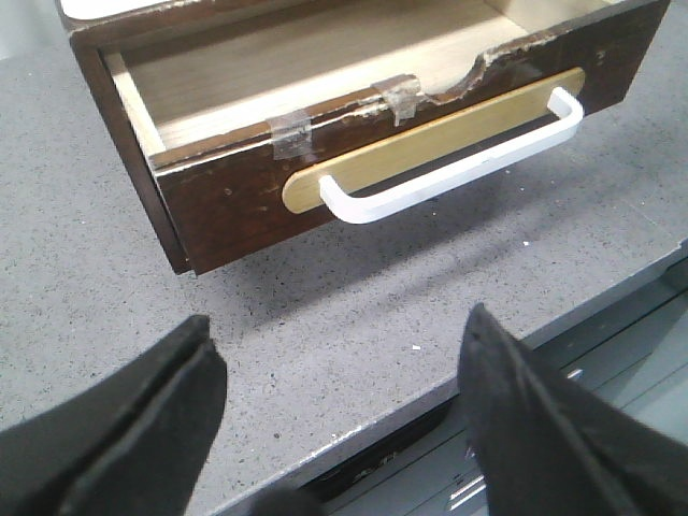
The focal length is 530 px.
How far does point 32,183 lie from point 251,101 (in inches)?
10.91

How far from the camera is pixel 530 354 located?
0.093m

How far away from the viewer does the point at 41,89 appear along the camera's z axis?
0.619 metres

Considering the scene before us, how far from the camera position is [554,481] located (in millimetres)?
78

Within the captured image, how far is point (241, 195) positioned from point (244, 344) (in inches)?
6.47

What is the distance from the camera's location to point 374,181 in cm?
28.9

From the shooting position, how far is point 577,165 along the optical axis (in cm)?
49.7

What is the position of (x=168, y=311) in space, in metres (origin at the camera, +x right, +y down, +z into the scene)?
(-0.137, 0.060, 0.410)

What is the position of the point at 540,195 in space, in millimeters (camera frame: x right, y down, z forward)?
(175, -35, 474)

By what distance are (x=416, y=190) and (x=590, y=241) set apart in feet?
0.784

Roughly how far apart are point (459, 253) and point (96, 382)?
0.951 feet

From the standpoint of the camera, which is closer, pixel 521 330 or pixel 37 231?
pixel 521 330

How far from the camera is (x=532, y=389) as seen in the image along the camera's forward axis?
84mm

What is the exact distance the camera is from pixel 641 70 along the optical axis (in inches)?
23.38

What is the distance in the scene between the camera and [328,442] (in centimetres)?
34.0

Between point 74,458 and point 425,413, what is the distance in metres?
0.352

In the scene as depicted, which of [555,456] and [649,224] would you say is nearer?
[555,456]

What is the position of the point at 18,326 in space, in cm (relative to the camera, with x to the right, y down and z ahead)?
(-24.9, 7.0, 40.6)

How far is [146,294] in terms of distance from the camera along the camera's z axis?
16.57 inches

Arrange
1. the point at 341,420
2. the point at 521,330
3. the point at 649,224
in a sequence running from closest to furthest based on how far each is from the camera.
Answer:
the point at 341,420 < the point at 521,330 < the point at 649,224

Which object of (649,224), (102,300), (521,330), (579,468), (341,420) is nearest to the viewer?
(579,468)

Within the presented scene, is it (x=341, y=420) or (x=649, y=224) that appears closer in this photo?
(x=341, y=420)

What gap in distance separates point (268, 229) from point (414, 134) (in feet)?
0.307
